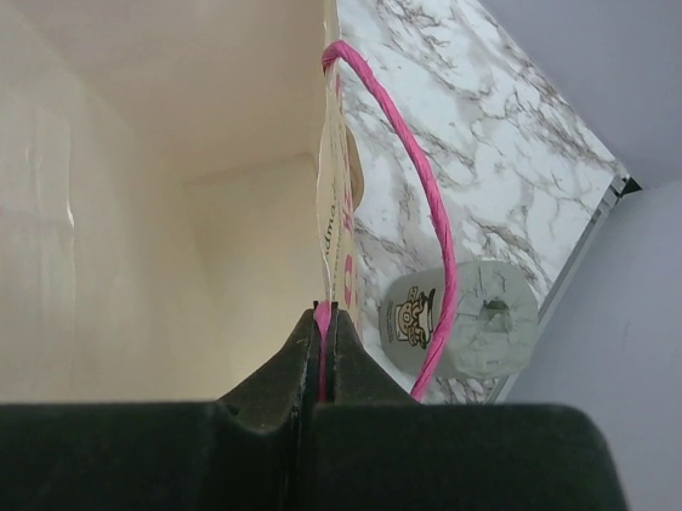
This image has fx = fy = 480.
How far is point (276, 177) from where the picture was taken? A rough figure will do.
The camera is 0.40 meters from point (276, 177).
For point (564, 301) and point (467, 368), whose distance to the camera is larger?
Point (564, 301), it's more distant.
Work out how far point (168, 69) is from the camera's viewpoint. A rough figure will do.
The camera is 0.25 meters from point (168, 69).
